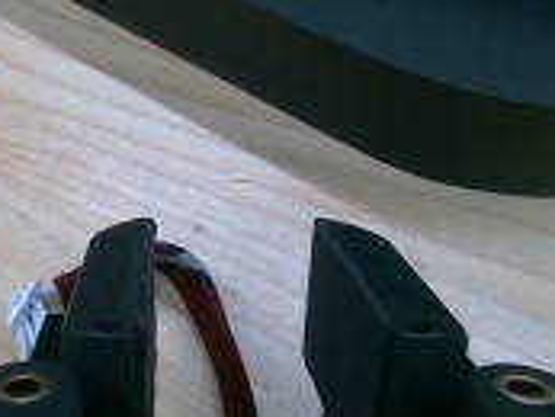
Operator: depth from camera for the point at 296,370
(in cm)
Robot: 13.9
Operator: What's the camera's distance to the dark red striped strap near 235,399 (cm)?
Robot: 13.3
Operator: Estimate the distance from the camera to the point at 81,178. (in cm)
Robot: 15.8
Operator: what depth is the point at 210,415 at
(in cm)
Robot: 13.3
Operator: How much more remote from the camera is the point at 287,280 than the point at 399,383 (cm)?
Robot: 7.1
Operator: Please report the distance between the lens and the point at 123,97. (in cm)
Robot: 17.0
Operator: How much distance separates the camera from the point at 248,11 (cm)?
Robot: 14.9
